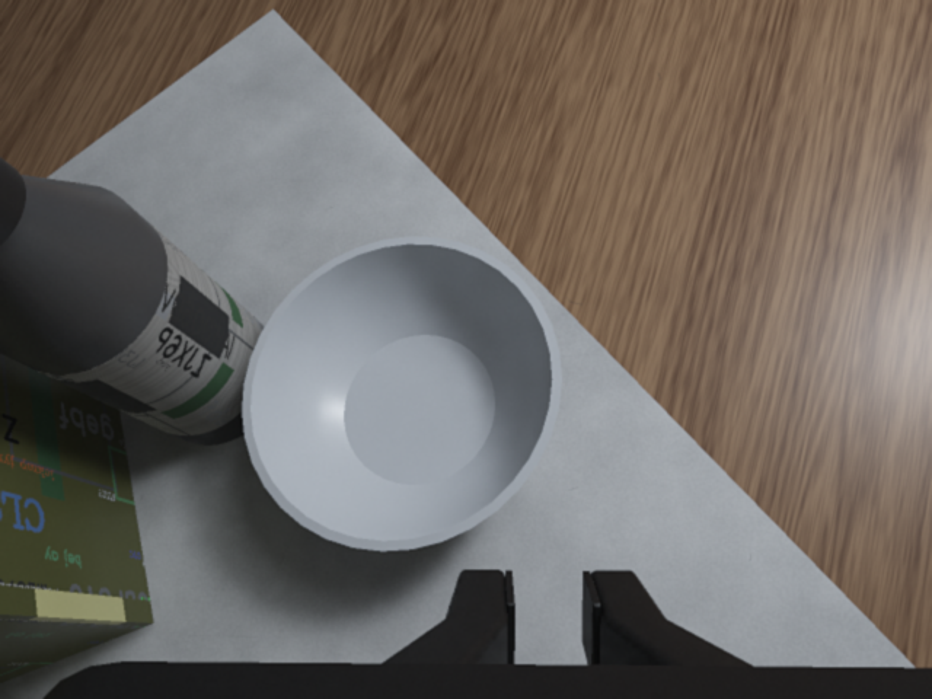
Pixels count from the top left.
**Left or right of the gripper: the bottle? Answer in JSON.**
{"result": "left"}

**I need the distance between the fingertips and the bowl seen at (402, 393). [inches] Answer in JSON.**
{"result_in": 5.5}

**How much left-right adjustment before the fingers are lined up with pixel (373, 73)? [inches] Answer in JSON. Use signs: + is right.**
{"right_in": -2.4}

**The bottle relative to the end effector axis, up/down, as seen from the wrist camera? [inches] Answer in JSON. Use signs: + is up.**
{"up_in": 2.0}

**How far must the end effector move forward until its tips are level with pixel (424, 516)? [inches] Answer in JSON.**
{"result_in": 4.0}

